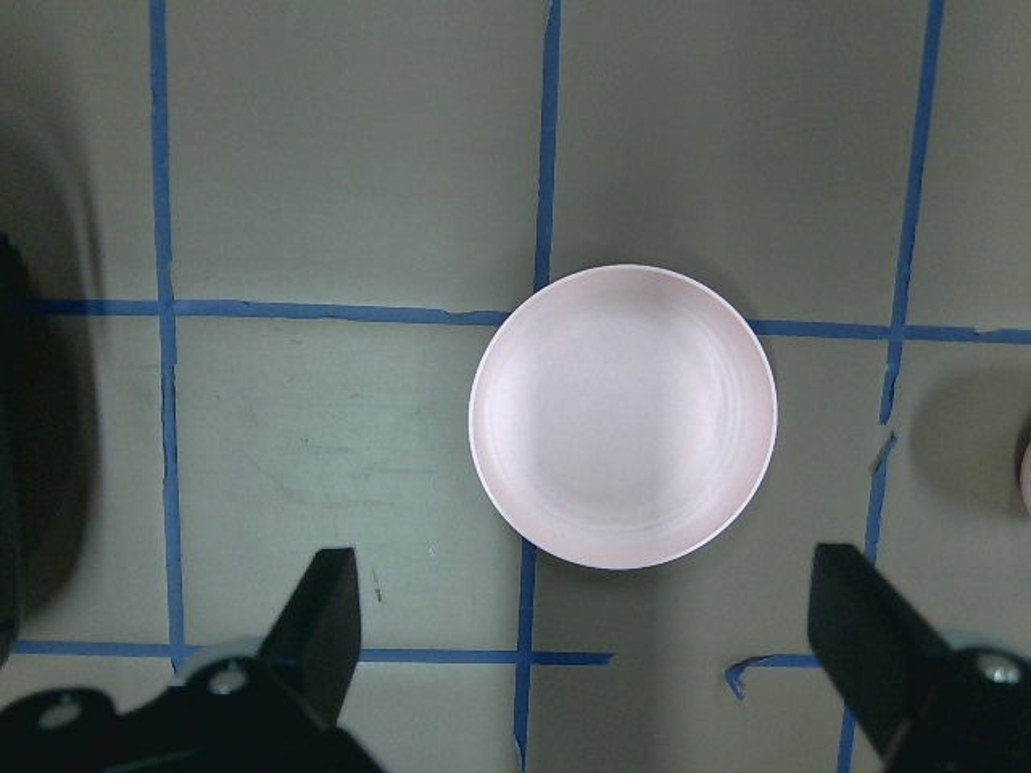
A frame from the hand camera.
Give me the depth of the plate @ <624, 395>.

From the lens, the plate @ <624, 395> is about 50.0cm away.

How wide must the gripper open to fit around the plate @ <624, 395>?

Width-wise, the plate @ <624, 395> comes in at 19.6cm.

